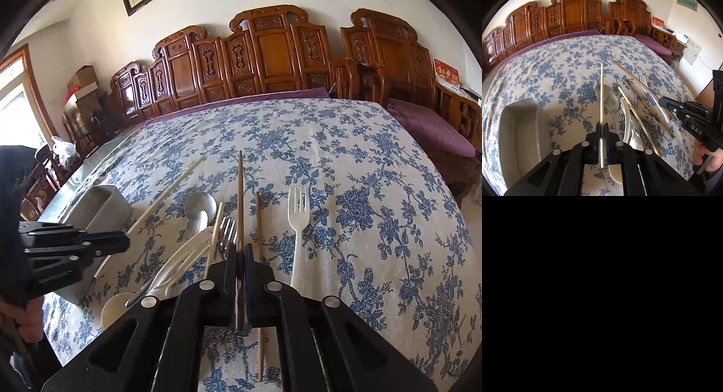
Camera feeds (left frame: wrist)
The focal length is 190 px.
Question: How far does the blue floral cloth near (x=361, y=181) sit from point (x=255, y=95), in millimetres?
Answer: The distance is about 1023 millimetres.

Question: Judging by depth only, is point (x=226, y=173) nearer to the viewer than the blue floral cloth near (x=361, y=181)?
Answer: No.

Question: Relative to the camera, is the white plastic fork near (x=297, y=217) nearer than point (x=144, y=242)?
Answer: Yes.

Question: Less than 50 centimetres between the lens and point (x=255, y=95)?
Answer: No.

